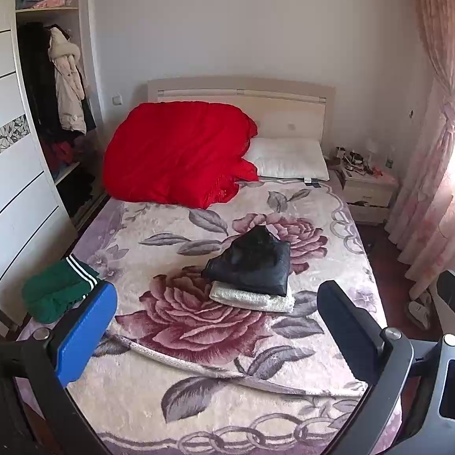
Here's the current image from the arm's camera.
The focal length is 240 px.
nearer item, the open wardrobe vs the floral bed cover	The floral bed cover
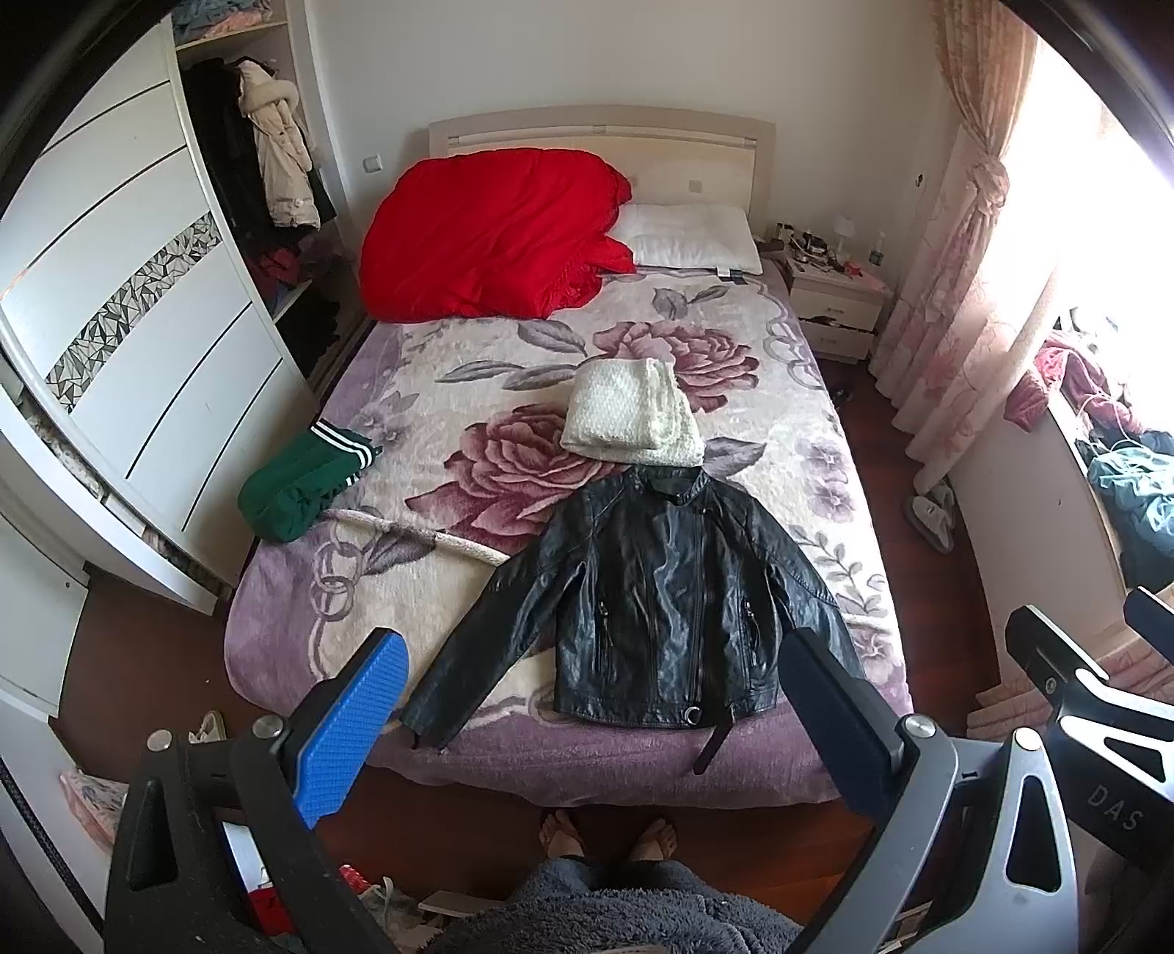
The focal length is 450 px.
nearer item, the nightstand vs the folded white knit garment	The folded white knit garment
